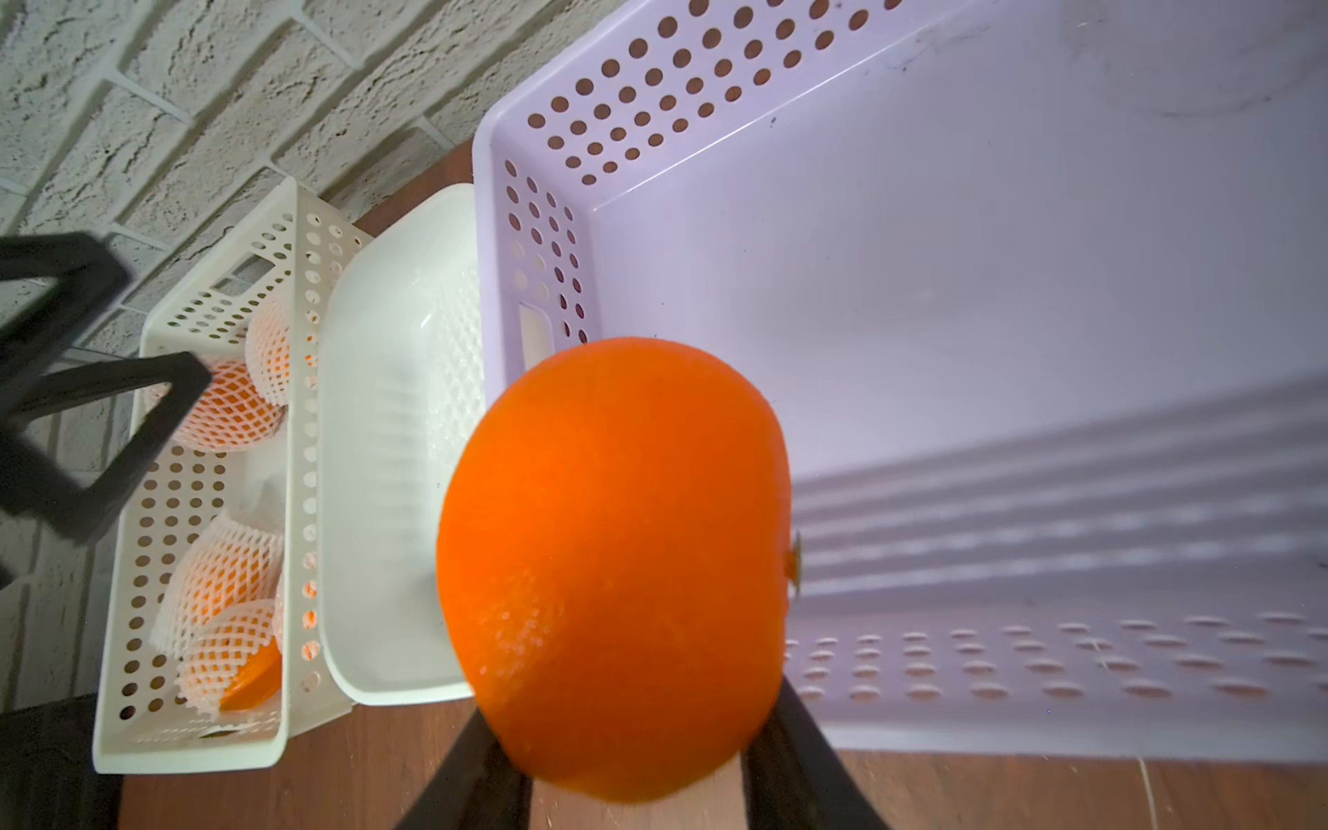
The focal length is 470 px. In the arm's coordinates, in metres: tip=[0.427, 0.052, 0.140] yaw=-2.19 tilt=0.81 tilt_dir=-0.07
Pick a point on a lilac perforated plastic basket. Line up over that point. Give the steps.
Lilac perforated plastic basket: at (546, 144)
Spot straight below the gripper: (782, 588)
Error right in the image ≈ -0.098 m
Error up in the image ≈ 0.204 m
Image right, in the arm's axes = (cos(yaw), sin(yaw)) = (cos(-2.19), sin(-2.19)) = (-0.580, -0.814)
Image up, in the arm's axes = (-sin(yaw), cos(yaw)) = (0.814, -0.580)
Move = error right * image right + error up * image up = -0.098 * (-0.580, -0.814) + 0.204 * (0.814, -0.580) = (0.223, -0.039) m
Target = tip + move = (0.427, 0.052) + (0.223, -0.039) = (0.650, 0.013) m
Length of the move = sqrt(0.223^2 + (-0.039)^2) = 0.226 m
Lined up before the move (within 0.02 m)? 0.226 >= 0.02, so no
